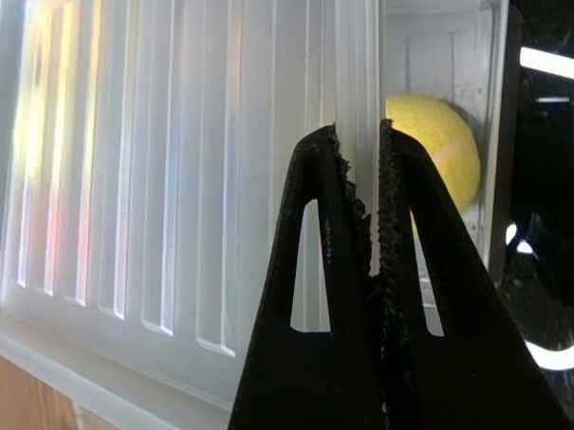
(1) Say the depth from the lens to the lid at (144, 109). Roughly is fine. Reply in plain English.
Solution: Depth: 21 cm.
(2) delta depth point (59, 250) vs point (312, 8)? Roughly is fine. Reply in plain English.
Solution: Roughly 11 cm farther from the camera.
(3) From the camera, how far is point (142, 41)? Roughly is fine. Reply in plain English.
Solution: About 21 cm.
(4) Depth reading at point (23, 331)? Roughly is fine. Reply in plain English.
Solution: I'd estimate 27 cm.
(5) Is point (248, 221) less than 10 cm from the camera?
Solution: no
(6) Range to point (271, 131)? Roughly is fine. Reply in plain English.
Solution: Around 16 cm.
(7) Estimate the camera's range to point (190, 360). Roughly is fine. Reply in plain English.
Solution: 19 cm or so.
